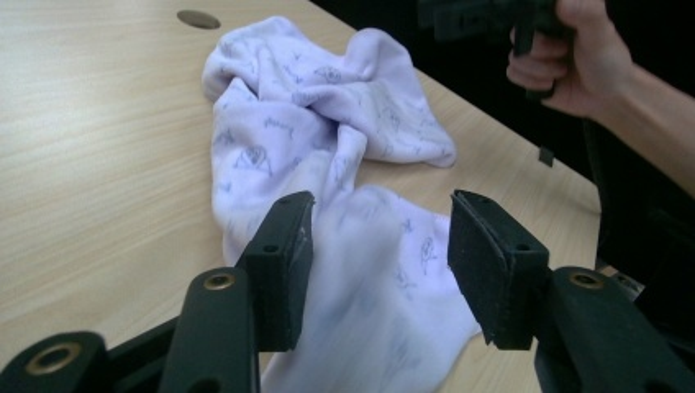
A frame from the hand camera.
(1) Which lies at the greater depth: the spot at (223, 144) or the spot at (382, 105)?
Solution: spot at (382, 105)
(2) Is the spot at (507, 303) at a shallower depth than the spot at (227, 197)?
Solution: yes
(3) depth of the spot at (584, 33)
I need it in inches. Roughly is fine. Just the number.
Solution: 11
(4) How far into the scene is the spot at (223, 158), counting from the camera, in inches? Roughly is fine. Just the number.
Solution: 10
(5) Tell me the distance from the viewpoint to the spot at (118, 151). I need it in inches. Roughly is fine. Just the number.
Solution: 10
